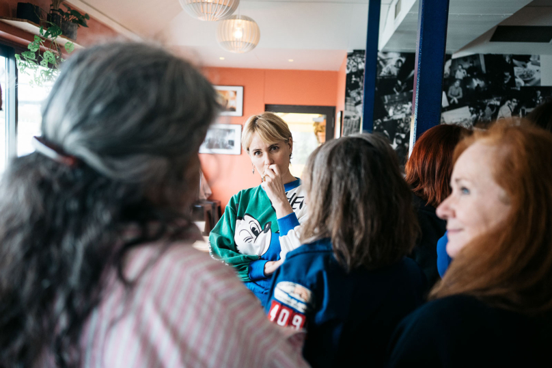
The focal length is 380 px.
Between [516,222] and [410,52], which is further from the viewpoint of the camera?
[410,52]

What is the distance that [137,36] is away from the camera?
697mm

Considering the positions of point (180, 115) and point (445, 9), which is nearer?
point (180, 115)

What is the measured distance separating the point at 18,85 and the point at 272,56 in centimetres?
354

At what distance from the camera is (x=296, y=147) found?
7.10m

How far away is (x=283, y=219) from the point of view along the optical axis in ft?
4.75

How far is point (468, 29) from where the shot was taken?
4094mm

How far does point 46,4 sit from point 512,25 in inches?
196

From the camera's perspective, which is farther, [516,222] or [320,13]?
[320,13]

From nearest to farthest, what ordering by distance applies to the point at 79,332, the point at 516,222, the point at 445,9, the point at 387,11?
1. the point at 79,332
2. the point at 516,222
3. the point at 445,9
4. the point at 387,11

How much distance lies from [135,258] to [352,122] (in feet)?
17.7

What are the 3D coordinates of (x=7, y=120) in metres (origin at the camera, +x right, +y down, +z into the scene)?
(-2.50, -0.59, 3.56)

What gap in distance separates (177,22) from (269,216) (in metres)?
5.00

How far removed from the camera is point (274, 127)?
177 centimetres

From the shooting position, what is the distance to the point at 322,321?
886 millimetres

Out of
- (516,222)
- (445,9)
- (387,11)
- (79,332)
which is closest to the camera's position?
(79,332)

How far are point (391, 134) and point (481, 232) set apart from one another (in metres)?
5.03

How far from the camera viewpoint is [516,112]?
16.8ft

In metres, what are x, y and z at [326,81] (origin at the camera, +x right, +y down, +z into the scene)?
(0.90, -1.82, 6.85)

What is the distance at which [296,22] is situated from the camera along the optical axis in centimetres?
551

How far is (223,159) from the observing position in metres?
6.92

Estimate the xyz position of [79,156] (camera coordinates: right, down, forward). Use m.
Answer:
(-0.28, -0.04, 0.55)

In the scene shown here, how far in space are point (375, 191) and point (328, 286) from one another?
0.26 m
